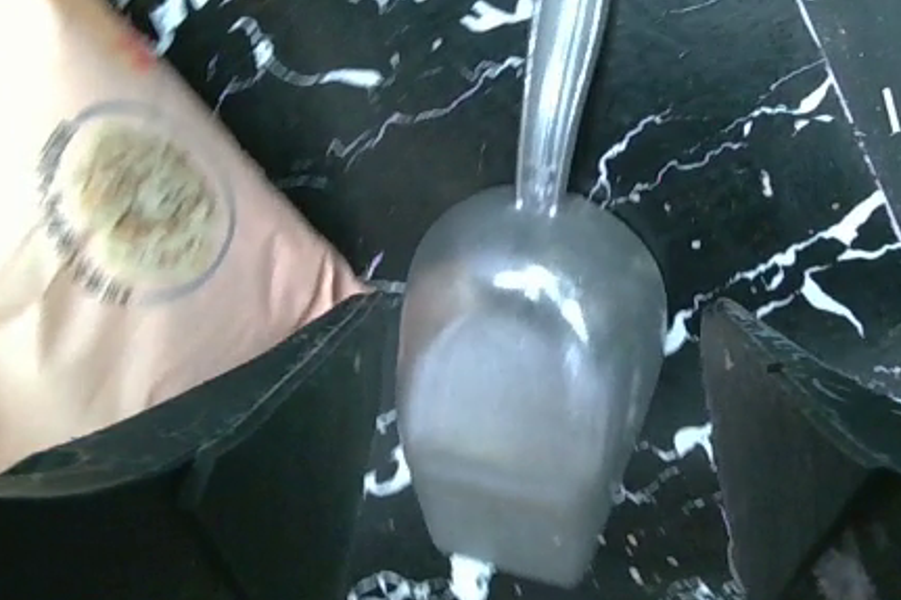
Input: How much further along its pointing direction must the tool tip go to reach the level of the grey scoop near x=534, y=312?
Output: About 4cm
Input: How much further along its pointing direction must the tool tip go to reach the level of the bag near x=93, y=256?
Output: About 3cm
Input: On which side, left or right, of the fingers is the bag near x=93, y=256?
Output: Left
